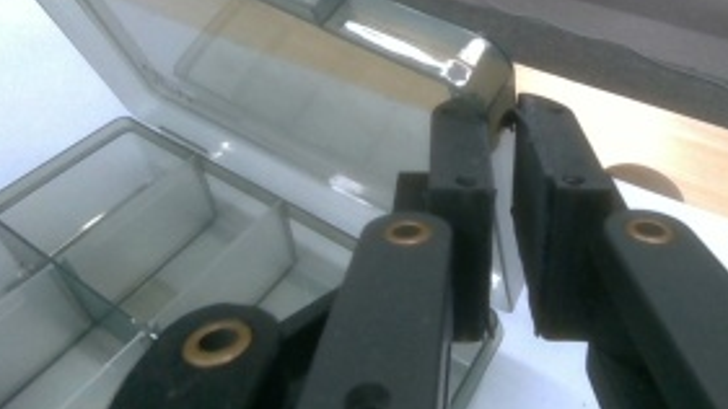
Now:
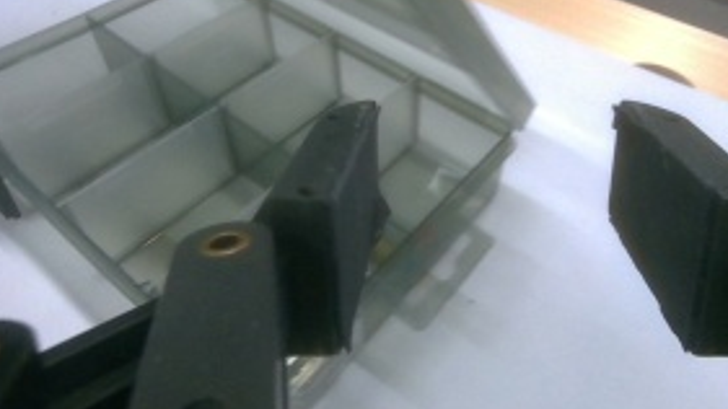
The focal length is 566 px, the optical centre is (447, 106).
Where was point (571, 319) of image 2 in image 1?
out of view
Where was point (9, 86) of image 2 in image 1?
out of view
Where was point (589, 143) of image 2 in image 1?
hidden
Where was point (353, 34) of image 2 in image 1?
[304, 201]
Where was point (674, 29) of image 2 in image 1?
[652, 117]
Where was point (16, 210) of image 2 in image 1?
out of view
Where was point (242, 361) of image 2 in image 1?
on the gripper
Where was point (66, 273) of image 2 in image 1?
out of view
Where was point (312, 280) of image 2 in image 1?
on the gripper
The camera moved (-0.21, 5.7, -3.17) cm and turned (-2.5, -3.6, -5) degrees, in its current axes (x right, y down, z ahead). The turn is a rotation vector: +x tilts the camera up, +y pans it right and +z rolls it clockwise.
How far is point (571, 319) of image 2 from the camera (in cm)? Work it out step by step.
Same point in image 1: out of view, so can't triangulate
Estimated depth ≈ 20.9 cm
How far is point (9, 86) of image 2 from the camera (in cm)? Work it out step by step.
Same point in image 1: out of view, so can't triangulate
Estimated depth ≈ 24.2 cm
